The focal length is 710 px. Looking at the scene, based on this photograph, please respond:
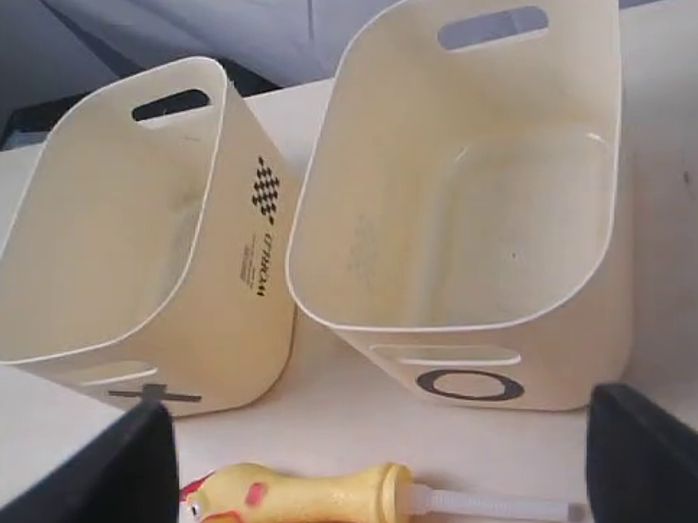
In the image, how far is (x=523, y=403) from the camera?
1.405 ft

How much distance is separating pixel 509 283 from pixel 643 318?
9.2cm

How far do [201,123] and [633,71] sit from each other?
13.85 inches

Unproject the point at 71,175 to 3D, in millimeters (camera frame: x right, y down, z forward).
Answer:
(-226, -70, 592)

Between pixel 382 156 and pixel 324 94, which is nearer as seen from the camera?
pixel 382 156

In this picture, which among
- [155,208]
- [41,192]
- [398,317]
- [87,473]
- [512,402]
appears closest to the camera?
[87,473]

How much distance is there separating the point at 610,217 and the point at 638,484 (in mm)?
246

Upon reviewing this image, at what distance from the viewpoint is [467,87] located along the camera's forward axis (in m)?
0.538

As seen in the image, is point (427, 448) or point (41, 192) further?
point (41, 192)

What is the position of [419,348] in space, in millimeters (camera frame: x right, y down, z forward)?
(37, 46, 370)

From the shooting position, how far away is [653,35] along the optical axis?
560mm

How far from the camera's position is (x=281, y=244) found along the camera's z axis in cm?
55.7

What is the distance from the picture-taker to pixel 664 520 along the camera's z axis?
9.1 cm

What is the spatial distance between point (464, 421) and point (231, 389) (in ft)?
0.533

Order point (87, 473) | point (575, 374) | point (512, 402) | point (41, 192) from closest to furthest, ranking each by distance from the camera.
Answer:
point (87, 473), point (575, 374), point (512, 402), point (41, 192)

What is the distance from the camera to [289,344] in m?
0.548

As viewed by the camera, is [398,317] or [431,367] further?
[398,317]

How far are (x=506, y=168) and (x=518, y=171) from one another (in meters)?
0.010

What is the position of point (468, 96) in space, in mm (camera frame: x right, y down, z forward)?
(92, -127, 544)

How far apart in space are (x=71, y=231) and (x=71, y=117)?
0.305ft

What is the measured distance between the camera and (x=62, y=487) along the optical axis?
0.299 feet

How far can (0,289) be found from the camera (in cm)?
51.5

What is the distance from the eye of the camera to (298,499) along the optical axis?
1.473ft
